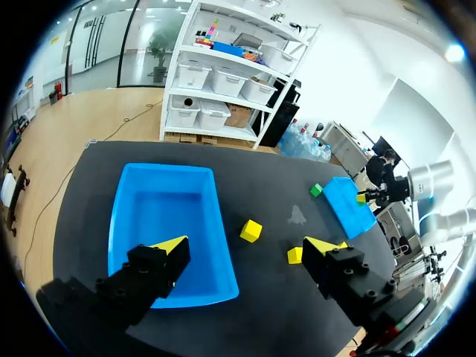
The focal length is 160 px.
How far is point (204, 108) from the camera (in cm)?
133.0
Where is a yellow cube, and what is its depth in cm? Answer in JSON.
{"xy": [251, 230], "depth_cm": 29.0}
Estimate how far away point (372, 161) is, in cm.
156.9
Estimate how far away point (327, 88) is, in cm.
199.6
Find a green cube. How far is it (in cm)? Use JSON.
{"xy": [316, 190], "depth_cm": 48.8}
